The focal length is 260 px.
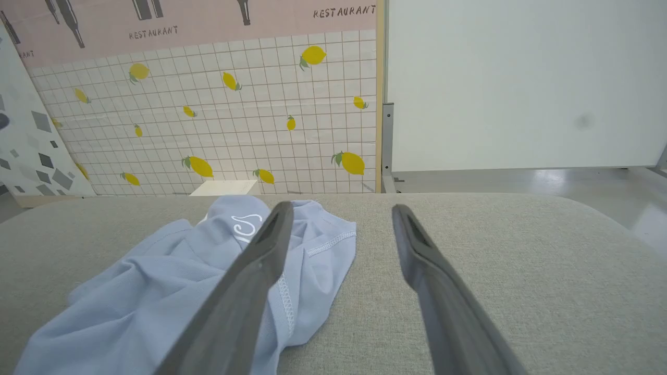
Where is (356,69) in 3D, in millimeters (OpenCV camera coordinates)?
(73, -361, 777)

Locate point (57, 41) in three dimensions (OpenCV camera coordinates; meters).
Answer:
(-0.948, -0.502, 0.815)

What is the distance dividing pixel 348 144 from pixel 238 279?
84.8cm

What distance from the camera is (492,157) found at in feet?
3.470

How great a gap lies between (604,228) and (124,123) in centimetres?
134.0

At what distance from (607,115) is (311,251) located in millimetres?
1308

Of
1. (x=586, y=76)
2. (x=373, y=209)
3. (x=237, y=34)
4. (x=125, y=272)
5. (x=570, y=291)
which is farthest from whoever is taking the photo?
(x=586, y=76)

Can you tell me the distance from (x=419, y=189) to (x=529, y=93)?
21.43 inches

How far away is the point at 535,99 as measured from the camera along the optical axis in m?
0.932

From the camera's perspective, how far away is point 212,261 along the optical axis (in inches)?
8.57

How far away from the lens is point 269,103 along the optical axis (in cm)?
85.7

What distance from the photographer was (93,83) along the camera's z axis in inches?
34.68

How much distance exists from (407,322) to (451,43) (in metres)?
0.969

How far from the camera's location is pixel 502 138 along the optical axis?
1015 mm

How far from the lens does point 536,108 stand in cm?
94.6

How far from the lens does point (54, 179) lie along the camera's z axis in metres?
1.116

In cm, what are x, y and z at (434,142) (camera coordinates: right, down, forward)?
(42.2, -18.2, 105.4)

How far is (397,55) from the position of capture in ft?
2.996

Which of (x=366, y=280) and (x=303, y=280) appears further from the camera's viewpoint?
(x=366, y=280)

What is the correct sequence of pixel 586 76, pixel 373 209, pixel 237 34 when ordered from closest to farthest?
pixel 373 209, pixel 237 34, pixel 586 76

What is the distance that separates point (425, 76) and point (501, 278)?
864 millimetres

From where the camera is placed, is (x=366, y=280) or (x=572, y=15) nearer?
(x=366, y=280)

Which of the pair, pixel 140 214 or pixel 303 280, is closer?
pixel 303 280
